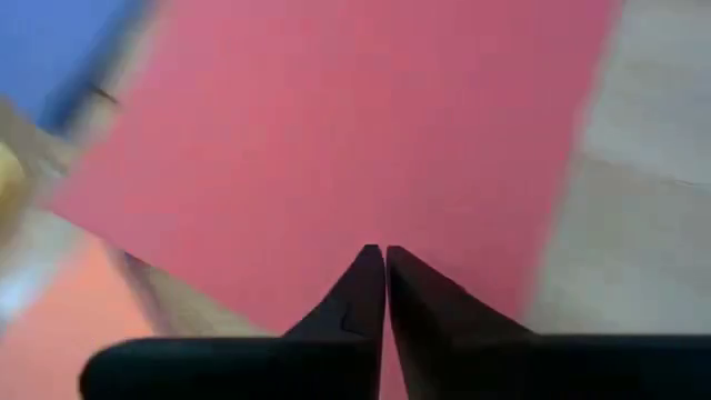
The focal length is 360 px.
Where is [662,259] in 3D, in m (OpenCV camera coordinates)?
(0.086, 0.016, 0.100)

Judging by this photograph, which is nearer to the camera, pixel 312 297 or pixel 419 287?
pixel 419 287

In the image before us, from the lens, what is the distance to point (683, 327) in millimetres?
95

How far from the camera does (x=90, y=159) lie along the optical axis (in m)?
0.204

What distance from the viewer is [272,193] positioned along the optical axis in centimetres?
15.5

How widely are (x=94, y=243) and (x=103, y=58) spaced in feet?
0.392

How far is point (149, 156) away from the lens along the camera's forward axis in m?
0.186

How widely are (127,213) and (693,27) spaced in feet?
0.781

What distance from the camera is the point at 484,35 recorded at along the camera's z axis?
0.137 metres

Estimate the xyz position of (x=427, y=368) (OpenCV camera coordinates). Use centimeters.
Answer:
(1.4, 3.1, 6.8)

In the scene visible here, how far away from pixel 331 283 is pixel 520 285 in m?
0.065

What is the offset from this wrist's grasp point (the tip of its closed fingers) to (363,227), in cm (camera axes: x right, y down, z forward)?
(-0.7, -0.9, 2.8)

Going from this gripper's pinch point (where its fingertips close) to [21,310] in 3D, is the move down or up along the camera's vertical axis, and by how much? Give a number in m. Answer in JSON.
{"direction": "down", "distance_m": 0.041}

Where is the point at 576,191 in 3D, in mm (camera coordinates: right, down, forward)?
(69, -3, 112)

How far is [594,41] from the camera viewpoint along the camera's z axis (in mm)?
120

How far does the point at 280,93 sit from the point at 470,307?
132mm

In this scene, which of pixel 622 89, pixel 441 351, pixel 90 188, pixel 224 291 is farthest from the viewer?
pixel 90 188

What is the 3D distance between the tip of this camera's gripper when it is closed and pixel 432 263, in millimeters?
23

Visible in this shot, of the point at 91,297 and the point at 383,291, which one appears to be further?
the point at 91,297

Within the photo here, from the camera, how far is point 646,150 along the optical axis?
0.107 m

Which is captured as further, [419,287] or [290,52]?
[290,52]

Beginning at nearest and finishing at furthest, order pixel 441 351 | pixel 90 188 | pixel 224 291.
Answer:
pixel 441 351, pixel 224 291, pixel 90 188

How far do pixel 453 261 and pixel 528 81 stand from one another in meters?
0.069

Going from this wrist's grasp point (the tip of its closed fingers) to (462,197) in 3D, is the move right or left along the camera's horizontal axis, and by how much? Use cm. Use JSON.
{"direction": "right", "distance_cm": 2.7}

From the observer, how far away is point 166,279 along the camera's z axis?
16.4cm

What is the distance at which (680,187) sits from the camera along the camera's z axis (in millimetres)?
102

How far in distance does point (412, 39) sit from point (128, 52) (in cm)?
17.5
